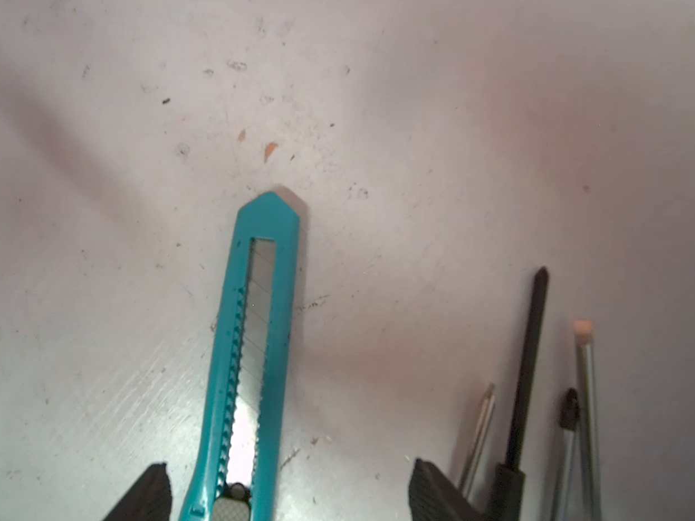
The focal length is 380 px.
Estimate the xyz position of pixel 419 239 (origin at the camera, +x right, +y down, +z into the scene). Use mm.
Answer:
(25, -7, 147)

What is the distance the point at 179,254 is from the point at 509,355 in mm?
129

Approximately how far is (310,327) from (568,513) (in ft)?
0.355

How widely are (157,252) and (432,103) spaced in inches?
4.72

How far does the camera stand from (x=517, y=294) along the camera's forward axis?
0.148 metres

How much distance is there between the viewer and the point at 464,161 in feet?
0.492

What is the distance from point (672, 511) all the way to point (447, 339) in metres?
0.091

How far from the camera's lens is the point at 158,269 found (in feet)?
0.457

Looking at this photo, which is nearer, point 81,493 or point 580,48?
point 81,493

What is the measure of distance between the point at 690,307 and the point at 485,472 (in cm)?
8.9

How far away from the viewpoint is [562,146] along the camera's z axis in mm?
153

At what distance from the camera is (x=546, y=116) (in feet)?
0.502

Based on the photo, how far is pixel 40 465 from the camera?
131 mm

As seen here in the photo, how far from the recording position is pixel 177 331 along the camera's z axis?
0.138 metres

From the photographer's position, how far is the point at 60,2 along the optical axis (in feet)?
0.470

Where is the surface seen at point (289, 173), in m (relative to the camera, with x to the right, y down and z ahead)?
(-0.024, -0.032, 0.145)

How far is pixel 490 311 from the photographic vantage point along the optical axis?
147mm

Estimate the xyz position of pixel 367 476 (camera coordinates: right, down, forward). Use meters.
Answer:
(0.006, 0.075, 0.139)
